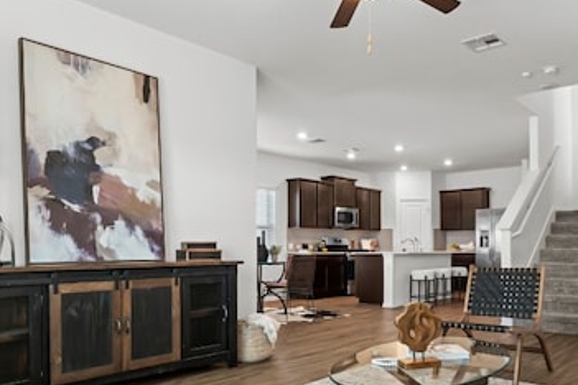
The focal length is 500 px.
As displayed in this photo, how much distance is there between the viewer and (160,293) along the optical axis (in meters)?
3.69

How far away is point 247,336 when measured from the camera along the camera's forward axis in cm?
421

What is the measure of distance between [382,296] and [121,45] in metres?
5.67

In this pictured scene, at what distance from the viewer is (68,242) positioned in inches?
143

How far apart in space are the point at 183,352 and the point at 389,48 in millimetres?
3067

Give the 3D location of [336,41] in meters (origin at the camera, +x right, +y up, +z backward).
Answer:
(0.42, 1.27, -4.42)

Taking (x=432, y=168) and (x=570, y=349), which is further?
(x=432, y=168)

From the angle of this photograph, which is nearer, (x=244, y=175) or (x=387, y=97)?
(x=244, y=175)

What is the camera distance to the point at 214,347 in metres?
3.97

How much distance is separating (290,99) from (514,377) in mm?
4131

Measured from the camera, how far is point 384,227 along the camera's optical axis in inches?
469

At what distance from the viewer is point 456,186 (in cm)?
1190

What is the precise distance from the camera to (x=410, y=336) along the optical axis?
7.82 ft

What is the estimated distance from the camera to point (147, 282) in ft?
11.9

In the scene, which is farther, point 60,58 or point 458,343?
point 60,58

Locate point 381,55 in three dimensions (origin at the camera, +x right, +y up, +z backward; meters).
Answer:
(0.86, 1.24, -4.68)

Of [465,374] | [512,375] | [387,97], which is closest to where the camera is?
[465,374]

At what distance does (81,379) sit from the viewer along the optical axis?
3.25m

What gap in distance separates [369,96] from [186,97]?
7.80ft

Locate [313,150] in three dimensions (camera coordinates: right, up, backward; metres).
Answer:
(0.48, 0.74, -9.30)

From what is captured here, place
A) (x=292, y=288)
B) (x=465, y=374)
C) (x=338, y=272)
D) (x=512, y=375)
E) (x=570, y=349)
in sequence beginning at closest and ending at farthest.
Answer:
1. (x=465, y=374)
2. (x=512, y=375)
3. (x=570, y=349)
4. (x=292, y=288)
5. (x=338, y=272)

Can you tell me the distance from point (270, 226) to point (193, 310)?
6.05 m

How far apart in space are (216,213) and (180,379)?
4.97ft
